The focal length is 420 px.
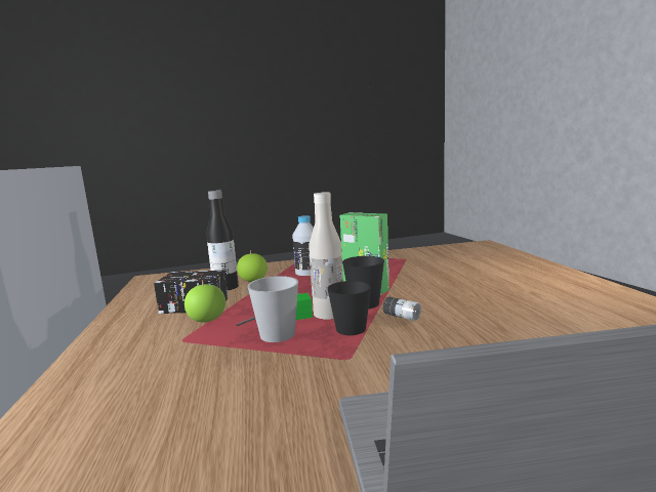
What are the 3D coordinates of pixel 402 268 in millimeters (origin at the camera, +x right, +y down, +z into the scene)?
(192, 57, 1075)

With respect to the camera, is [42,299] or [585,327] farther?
[42,299]

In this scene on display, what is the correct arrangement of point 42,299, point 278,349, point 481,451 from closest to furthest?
point 481,451
point 278,349
point 42,299

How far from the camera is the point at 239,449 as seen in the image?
44.3 cm

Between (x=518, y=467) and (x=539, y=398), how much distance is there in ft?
0.201

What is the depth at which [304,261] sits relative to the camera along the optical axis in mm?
1046

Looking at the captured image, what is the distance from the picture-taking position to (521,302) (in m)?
0.799

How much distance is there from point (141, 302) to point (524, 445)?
85.4 cm

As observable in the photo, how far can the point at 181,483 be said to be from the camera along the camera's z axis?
401 millimetres

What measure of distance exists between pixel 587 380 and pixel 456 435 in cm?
8.2

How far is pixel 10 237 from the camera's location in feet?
2.418

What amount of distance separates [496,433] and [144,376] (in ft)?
1.699

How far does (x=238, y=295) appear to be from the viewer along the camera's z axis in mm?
934

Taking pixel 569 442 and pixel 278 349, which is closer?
pixel 569 442

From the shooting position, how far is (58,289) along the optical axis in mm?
895

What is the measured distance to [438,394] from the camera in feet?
0.749

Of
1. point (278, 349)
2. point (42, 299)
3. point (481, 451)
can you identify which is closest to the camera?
point (481, 451)

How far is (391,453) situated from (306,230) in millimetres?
815

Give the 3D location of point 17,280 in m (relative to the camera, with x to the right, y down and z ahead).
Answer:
(-0.557, 0.062, 0.746)

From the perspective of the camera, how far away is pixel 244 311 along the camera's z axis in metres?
0.838

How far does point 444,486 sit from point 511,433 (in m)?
0.057

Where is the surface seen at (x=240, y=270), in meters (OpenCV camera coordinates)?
(-0.212, 0.058, 1.003)

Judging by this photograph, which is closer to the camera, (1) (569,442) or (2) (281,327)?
(1) (569,442)
